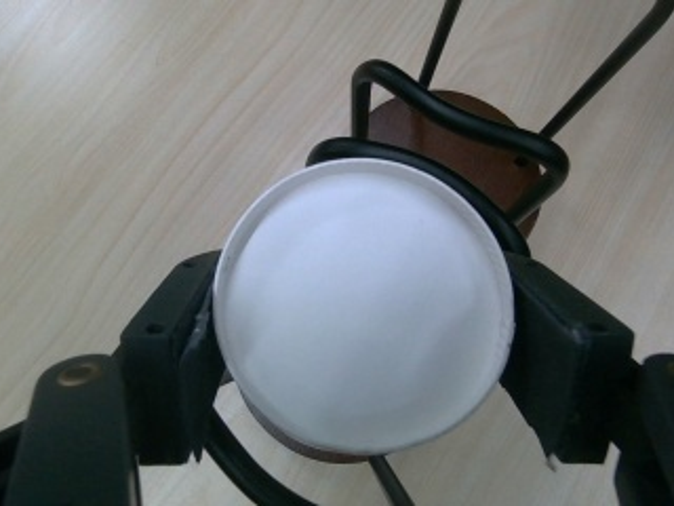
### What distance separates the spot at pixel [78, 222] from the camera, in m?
Around 0.247 meters.

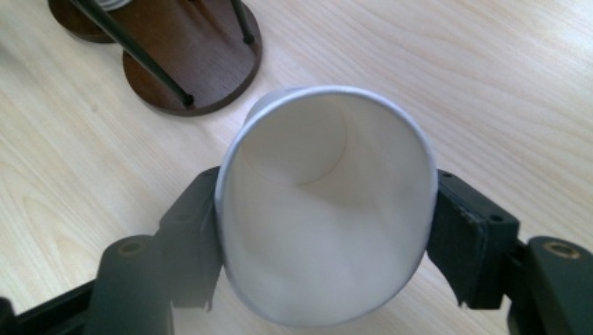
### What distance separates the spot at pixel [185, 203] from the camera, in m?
Around 0.077 meters.

